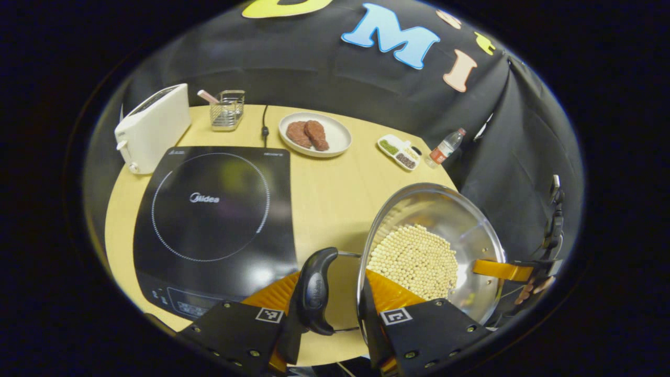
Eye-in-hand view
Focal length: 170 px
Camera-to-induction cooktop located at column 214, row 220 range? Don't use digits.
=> Nineteen centimetres.
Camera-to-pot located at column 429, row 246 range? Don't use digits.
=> Twenty-one centimetres.
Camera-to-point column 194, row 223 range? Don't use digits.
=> Seventeen centimetres.
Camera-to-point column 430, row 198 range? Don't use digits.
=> Twenty-one centimetres.
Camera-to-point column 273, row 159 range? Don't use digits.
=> Thirty centimetres.
